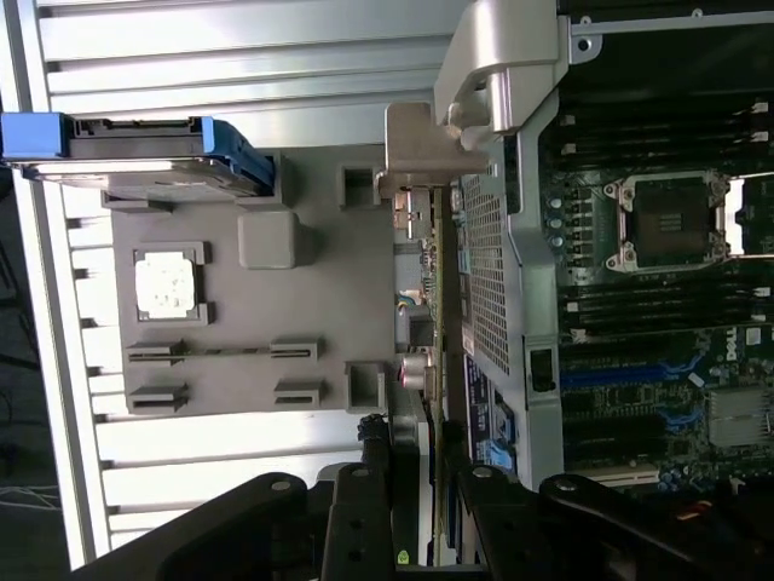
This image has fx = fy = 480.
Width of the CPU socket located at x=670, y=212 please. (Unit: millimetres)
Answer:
82 millimetres, roughly.
